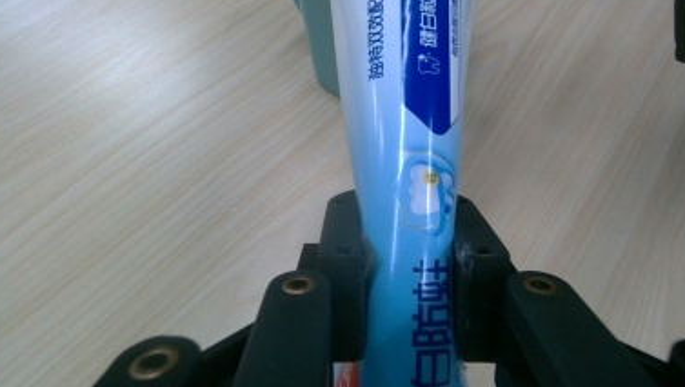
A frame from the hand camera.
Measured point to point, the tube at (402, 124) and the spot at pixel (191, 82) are 228 mm apart.
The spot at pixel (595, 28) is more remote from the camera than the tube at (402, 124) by 220 mm.
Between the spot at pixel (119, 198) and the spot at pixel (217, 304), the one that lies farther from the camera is the spot at pixel (119, 198).
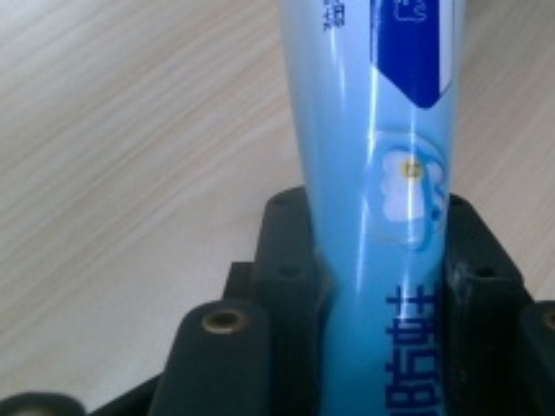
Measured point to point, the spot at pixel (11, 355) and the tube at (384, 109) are 156 mm apart.
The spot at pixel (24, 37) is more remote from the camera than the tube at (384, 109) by 159 mm.
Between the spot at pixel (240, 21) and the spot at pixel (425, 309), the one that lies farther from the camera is the spot at pixel (240, 21).
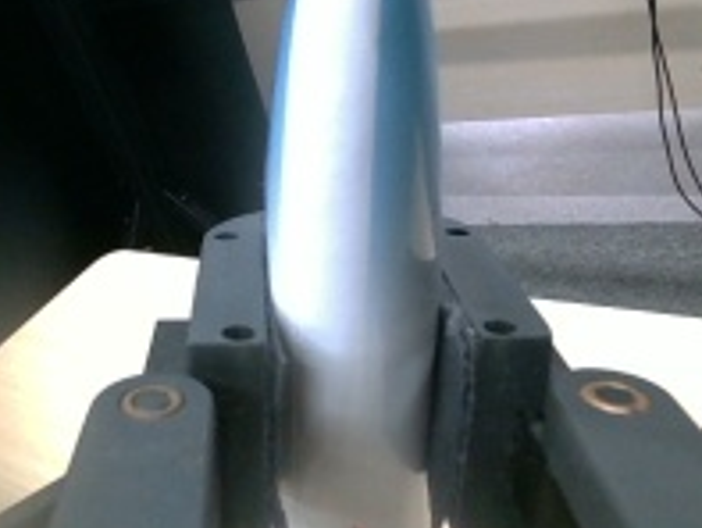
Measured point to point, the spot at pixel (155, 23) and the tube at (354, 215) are 1501 mm apart.
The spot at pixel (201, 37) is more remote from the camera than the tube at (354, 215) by 1358 mm.
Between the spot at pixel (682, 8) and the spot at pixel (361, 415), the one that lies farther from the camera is the spot at pixel (682, 8).
